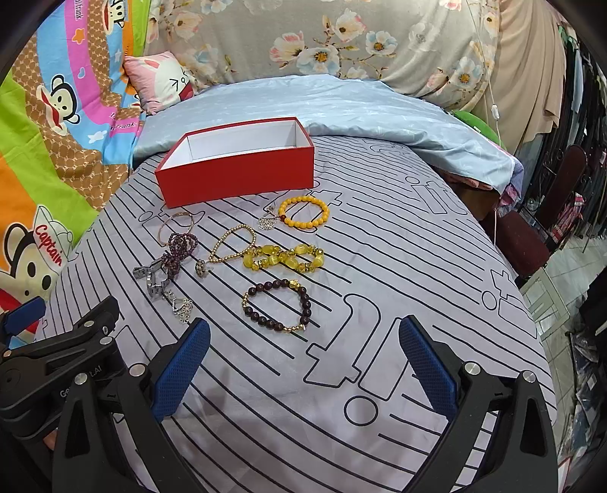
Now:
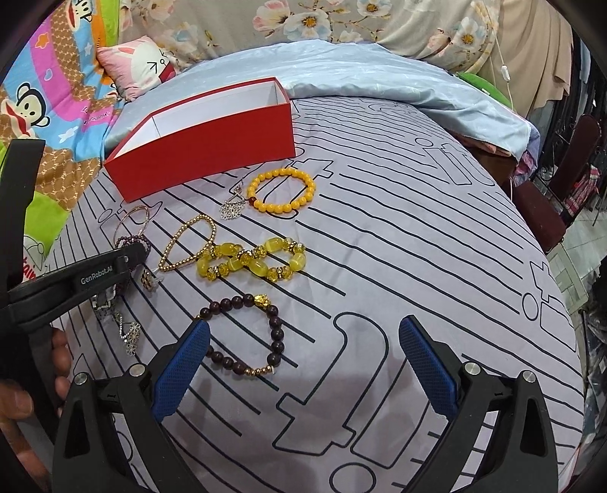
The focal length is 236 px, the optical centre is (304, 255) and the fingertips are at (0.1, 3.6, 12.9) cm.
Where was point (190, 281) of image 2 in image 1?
[237, 270]
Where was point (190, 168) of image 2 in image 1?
[227, 188]
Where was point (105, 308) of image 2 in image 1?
[157, 286]
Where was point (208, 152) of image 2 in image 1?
[246, 177]
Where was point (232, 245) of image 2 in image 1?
[272, 247]
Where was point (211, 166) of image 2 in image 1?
[245, 188]
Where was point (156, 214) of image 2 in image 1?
[200, 220]
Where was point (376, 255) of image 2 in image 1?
[372, 260]
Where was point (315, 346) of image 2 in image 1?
[332, 313]
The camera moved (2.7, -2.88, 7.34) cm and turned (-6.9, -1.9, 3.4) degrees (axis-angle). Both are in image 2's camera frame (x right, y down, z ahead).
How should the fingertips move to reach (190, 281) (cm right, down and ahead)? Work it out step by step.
Same point in image 1: (237, 270)
Lens distortion: too large to triangulate
Estimated depth ~ 16.6 cm
Right of the camera ~ -8.8 cm
Down from the camera ~ 2.0 cm
Offset = (right, down, depth) - fingertips = (-8.8, 2.0, 16.6) - (0.1, 3.6, 12.9) = (-8.9, -1.6, 3.7) cm
Between the fingers? no
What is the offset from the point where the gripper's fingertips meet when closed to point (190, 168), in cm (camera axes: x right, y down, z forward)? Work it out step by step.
Same point in image 1: (227, 188)
Lens distortion: too large to triangulate
Estimated depth ~ 22.9 cm
Right of the camera ~ -12.8 cm
Down from the camera ~ -9.7 cm
Offset = (right, down, depth) - fingertips = (-12.8, -9.7, 22.9) - (0.1, 3.6, 12.9) = (-12.9, -13.3, 10.0) cm
Between the fingers? no
